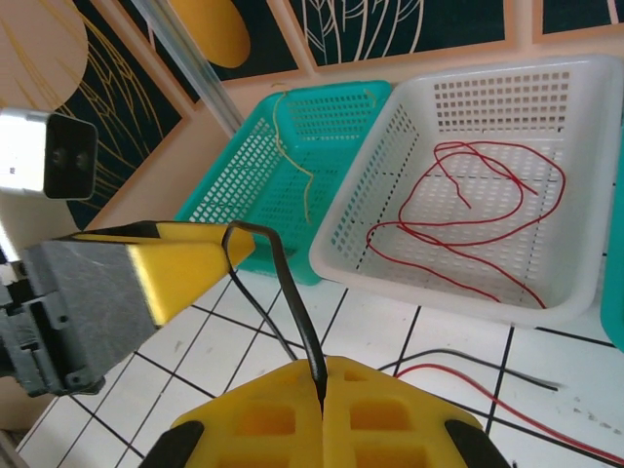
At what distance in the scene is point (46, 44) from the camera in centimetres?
60.4

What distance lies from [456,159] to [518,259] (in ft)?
0.627

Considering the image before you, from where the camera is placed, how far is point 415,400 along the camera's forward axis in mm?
69

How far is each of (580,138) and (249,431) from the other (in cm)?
53.3

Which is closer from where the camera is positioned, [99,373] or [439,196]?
[99,373]

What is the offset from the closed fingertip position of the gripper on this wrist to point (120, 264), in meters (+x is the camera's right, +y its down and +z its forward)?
(-0.075, -0.024, 0.053)

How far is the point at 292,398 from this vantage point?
0.071 meters

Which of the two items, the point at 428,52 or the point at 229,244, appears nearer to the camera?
the point at 229,244

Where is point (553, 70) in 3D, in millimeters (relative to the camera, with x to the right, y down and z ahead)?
(290, -201, 458)

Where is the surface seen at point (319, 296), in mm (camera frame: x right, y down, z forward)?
(10, 79, 521)

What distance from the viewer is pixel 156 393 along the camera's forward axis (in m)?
0.537

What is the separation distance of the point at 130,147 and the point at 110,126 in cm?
5.1

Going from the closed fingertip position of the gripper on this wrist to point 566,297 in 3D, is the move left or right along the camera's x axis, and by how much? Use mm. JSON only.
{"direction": "right", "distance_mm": 200}

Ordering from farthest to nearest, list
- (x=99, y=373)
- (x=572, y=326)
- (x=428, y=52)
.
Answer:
(x=428, y=52), (x=572, y=326), (x=99, y=373)

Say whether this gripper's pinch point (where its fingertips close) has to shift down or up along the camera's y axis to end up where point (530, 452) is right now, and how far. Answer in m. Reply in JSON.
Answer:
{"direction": "down", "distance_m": 0.151}

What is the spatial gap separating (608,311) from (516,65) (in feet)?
1.112

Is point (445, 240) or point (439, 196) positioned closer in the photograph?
point (445, 240)

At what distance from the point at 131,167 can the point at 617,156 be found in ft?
2.442

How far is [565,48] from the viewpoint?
0.480 m

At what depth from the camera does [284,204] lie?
2.173 ft

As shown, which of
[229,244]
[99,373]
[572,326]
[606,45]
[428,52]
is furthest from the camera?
[428,52]

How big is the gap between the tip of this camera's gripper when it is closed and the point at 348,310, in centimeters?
40.4

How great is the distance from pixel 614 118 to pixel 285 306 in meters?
0.427

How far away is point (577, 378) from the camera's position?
347 millimetres

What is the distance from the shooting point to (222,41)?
2.417 feet

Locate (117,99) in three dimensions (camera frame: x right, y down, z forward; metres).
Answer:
(-0.357, -0.254, 0.703)

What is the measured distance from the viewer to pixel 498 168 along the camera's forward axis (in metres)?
0.519
